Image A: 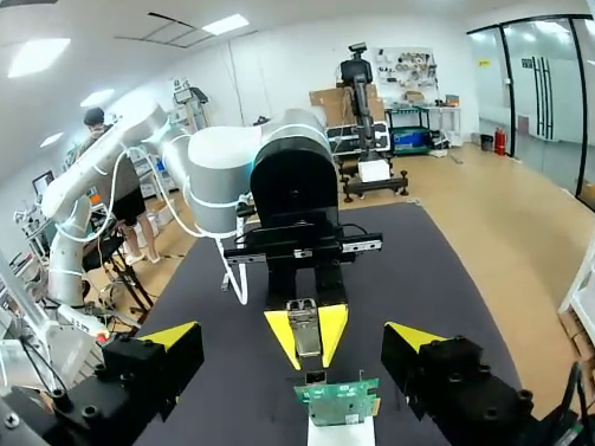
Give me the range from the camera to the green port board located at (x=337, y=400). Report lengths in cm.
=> 16.7
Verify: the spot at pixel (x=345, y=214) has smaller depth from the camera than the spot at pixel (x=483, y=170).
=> yes
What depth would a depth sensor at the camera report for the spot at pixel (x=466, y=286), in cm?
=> 36.3
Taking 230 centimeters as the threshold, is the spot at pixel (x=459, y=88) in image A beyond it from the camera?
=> yes
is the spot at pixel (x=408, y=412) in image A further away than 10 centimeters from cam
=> yes
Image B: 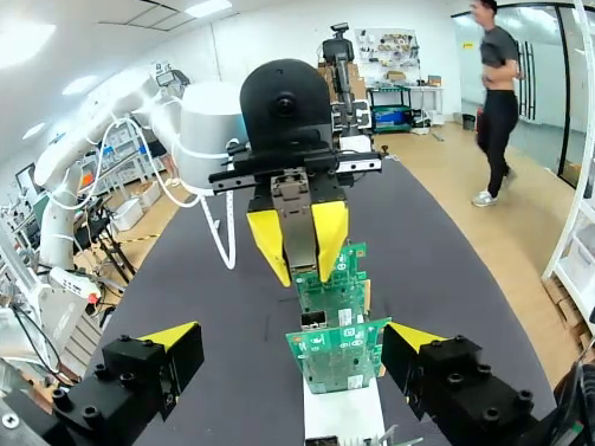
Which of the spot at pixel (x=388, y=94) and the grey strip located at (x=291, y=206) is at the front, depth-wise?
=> grey strip located at (x=291, y=206)
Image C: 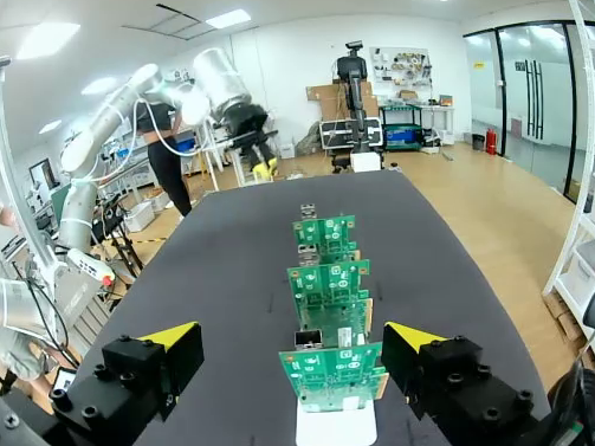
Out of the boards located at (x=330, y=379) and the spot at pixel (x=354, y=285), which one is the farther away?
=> spot at pixel (x=354, y=285)
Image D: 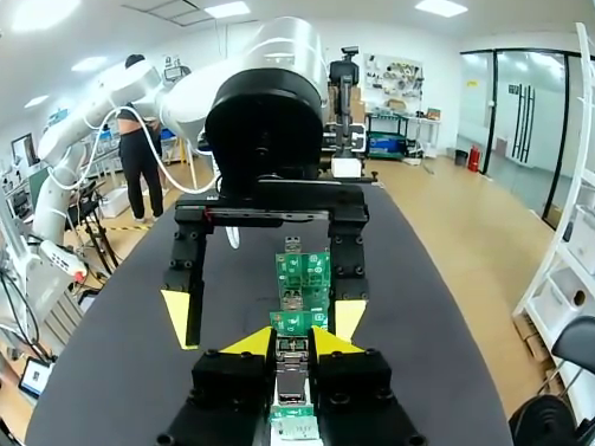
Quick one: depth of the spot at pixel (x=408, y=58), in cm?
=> 329.9
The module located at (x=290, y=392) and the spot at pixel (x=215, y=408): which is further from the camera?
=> module located at (x=290, y=392)
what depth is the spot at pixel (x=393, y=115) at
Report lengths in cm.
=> 370.0
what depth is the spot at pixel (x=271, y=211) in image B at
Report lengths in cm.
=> 13.7
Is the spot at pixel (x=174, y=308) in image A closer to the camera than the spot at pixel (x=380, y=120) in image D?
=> yes
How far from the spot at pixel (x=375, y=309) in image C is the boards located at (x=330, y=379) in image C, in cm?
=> 19.7
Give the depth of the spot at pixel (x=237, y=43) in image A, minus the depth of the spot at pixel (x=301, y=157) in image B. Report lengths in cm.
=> 297.5
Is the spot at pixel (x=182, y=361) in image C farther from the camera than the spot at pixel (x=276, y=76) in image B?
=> no
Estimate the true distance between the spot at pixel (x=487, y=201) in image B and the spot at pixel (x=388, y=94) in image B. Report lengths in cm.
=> 274.4
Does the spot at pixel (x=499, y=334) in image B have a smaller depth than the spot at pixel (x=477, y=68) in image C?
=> yes
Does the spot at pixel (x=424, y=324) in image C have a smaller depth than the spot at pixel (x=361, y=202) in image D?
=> no
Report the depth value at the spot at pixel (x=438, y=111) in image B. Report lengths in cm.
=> 367.3
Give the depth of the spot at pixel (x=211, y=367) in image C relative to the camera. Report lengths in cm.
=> 27.0
